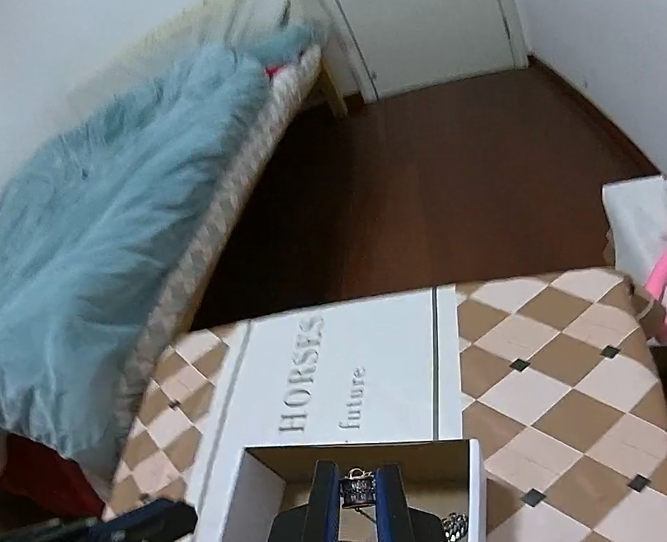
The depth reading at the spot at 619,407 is 0.28 meters.
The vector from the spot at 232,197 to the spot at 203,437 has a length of 0.63 meters.
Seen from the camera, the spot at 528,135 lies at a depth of 1.53 meters.
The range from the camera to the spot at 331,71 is 2.25 meters.
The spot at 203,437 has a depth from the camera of 0.43 meters.
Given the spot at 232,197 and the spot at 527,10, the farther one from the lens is the spot at 527,10.
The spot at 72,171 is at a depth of 1.71 meters.
